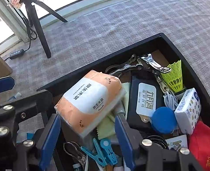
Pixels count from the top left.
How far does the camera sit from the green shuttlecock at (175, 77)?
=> The green shuttlecock at (175, 77) sits about 9.6 inches away.
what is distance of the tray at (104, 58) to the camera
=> Maybe 10.9 inches.
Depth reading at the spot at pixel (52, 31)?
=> Roughly 16.0 inches.
